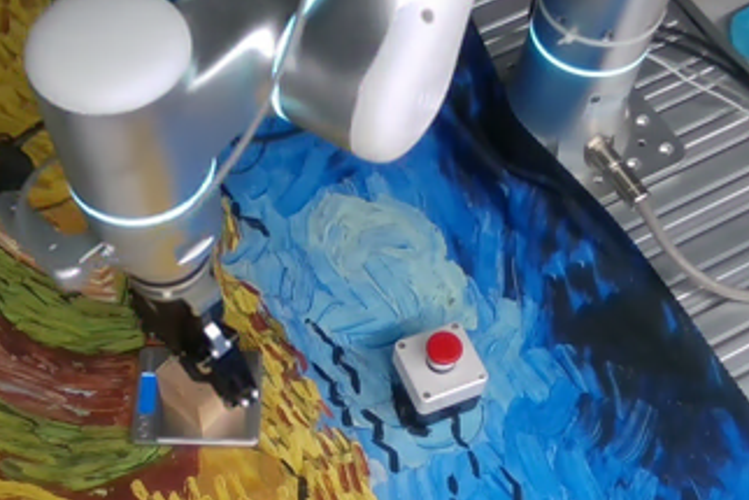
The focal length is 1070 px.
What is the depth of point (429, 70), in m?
0.641
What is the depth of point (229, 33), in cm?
62.8
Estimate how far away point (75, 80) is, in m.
0.579
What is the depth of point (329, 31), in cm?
63.8
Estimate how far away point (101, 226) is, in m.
0.721
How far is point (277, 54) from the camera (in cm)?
65.2
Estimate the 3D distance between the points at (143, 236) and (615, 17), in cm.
54.3
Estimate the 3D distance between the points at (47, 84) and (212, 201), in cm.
17.0
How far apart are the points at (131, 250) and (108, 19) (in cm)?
19.1
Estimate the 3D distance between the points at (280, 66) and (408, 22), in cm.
8.4
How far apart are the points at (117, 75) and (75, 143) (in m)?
0.068
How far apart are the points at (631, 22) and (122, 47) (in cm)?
61.5
